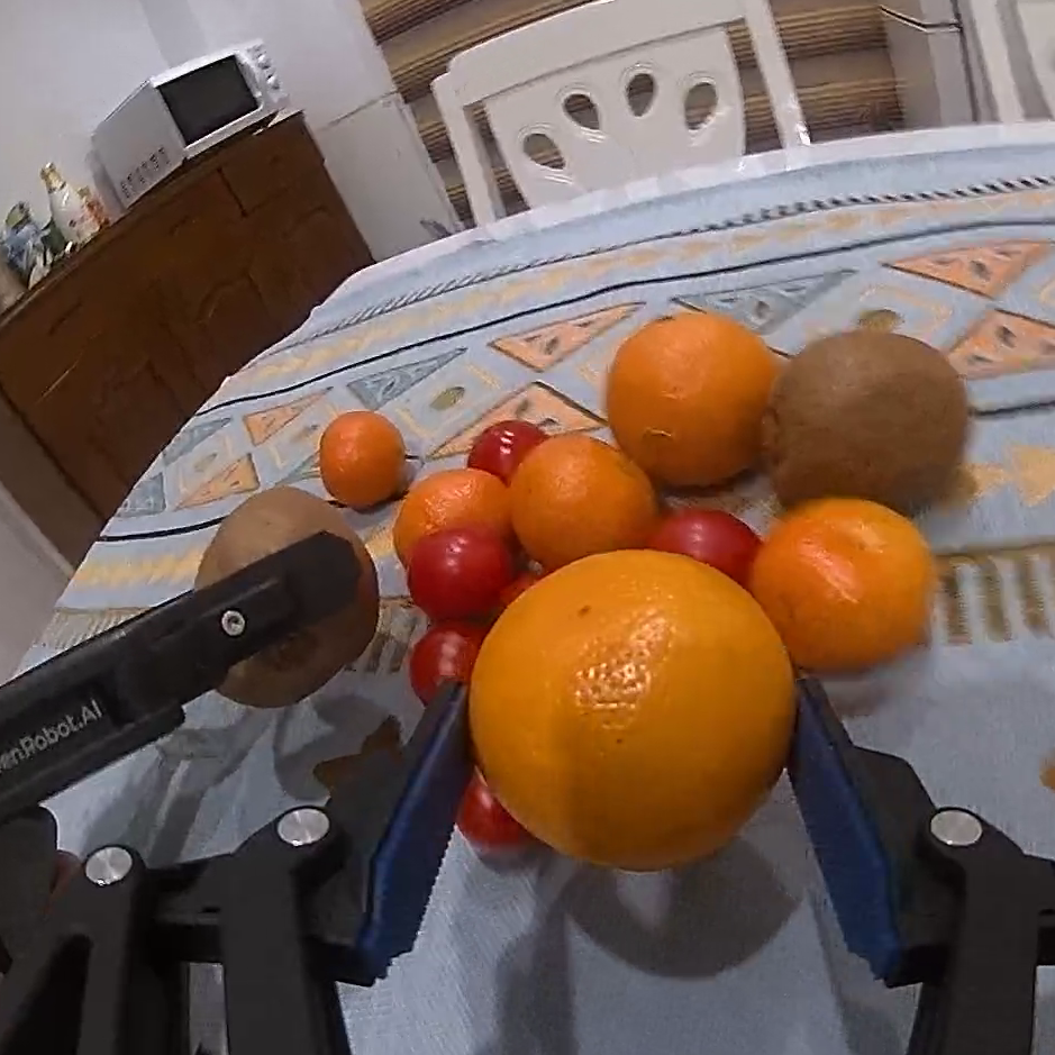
Question: If the photo were a map with north at the top, would the large orange @ column 635, row 684 be north of the kiwi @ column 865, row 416?
Answer: no

Question: Reading the image from its top edge downward, does the kiwi come after the large orange @ column 635, row 684?
Answer: no

Question: Which way would you flick the large orange @ column 635, row 684, right or left from the camera's view, to widen its gap to the kiwi?
Answer: left

Question: Which of the kiwi or the large orange @ column 635, row 684 could a straight wire from the camera reach only using the longer length?
Answer: the kiwi

Question: Approaching the large orange @ column 635, row 684 to sweep it over to the kiwi: come at it from the left or right, in camera terms?
Answer: left

